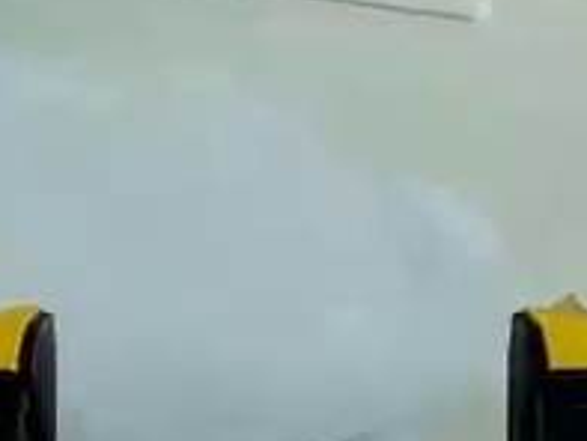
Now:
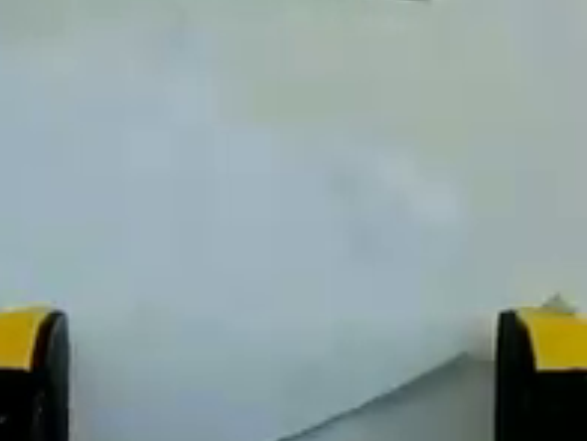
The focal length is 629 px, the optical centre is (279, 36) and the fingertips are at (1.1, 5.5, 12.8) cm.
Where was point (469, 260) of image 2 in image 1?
[505, 274]
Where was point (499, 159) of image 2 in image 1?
[539, 178]
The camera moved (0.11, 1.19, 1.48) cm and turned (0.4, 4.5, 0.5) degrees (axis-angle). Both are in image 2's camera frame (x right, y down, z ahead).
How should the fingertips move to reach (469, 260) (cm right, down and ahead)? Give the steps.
Match in image 1: (505, 274)
Lens distortion: too large to triangulate
Depth by eye ~ 14.1 cm
Right of the camera ~ 4.6 cm
Down from the camera ~ 5.5 cm
From the fingertips = (right, down, depth) - fingertips = (4.6, 5.5, 14.1) - (1.1, 5.5, 12.8) = (3.5, 0.0, 1.3) cm
Would closing now pinch that exact spot? maybe
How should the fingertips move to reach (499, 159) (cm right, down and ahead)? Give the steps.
Match in image 1: (539, 178)
Lens distortion: too large to triangulate
Depth by eye ~ 18.4 cm
Right of the camera ~ 6.8 cm
Down from the camera ~ 3.8 cm
From the fingertips = (right, down, depth) - fingertips = (6.8, 3.8, 18.4) - (1.1, 5.5, 12.8) = (5.7, -1.7, 5.6) cm
Would closing now pinch that exact spot? no
